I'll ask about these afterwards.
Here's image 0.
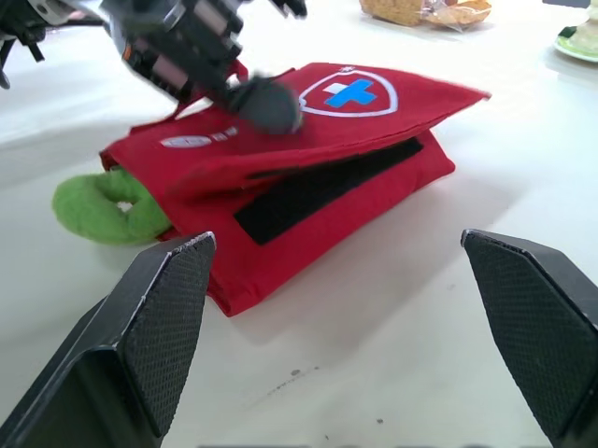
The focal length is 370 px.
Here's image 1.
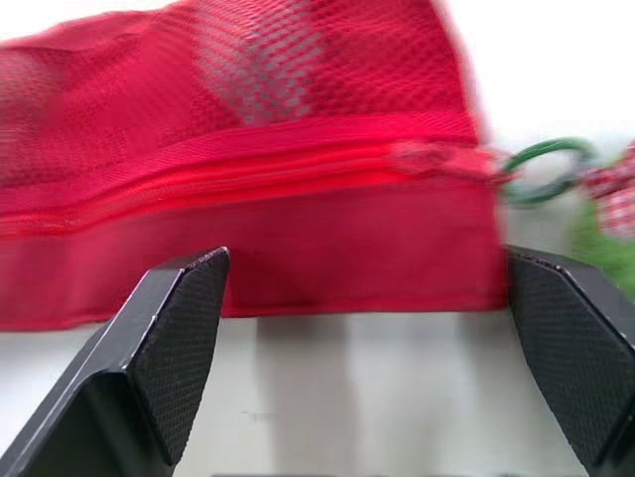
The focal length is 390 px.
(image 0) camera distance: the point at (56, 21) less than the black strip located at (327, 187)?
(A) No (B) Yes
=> (A)
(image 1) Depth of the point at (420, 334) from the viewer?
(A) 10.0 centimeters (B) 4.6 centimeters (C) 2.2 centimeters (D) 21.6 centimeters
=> (A)
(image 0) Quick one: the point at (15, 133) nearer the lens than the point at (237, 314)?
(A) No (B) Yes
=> (A)
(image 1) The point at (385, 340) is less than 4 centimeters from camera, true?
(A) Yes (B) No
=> (B)
